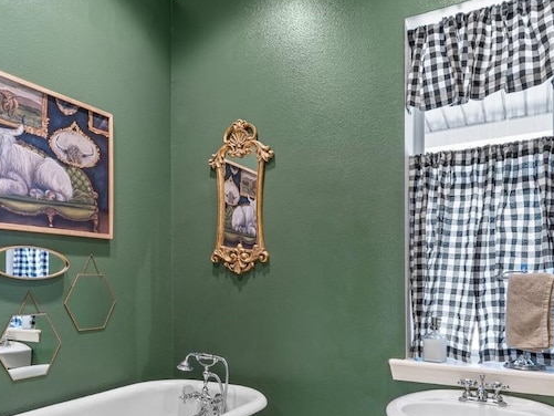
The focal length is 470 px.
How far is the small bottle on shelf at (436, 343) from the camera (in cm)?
201.0
